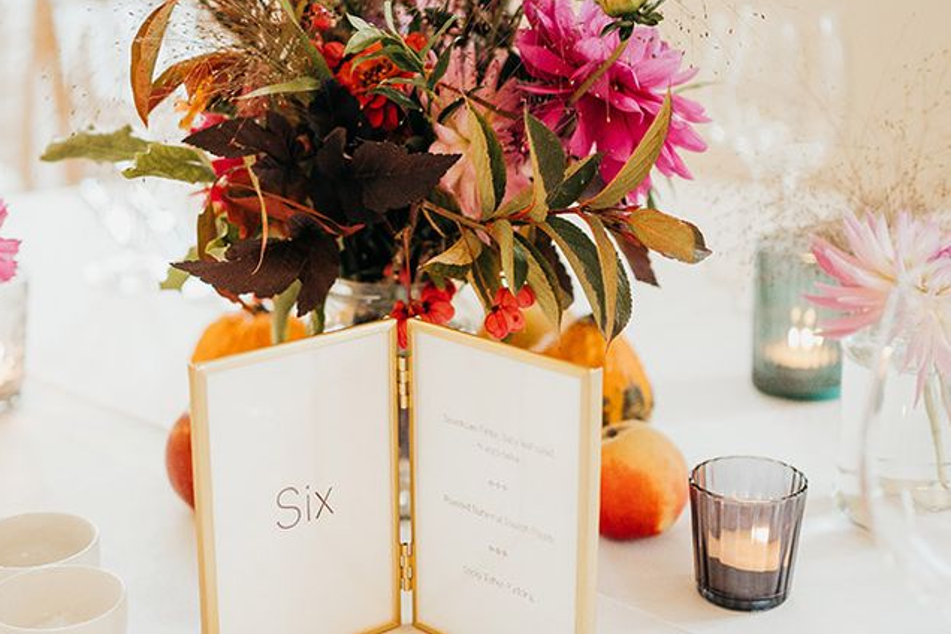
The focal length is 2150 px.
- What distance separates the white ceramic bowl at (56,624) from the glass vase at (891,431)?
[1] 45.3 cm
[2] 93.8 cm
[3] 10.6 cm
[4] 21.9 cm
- 1
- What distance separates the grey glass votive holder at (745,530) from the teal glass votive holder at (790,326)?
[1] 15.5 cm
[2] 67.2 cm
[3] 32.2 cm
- 3
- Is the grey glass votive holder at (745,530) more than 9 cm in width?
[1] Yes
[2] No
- 2
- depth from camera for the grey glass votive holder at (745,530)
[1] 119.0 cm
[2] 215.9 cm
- 1
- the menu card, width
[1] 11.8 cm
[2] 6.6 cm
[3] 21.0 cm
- 3
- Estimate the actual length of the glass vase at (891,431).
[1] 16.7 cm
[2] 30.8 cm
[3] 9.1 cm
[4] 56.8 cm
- 3
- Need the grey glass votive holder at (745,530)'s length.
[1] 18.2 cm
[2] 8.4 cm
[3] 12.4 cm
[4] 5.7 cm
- 2
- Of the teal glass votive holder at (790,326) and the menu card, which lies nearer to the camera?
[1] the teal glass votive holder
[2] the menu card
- 2
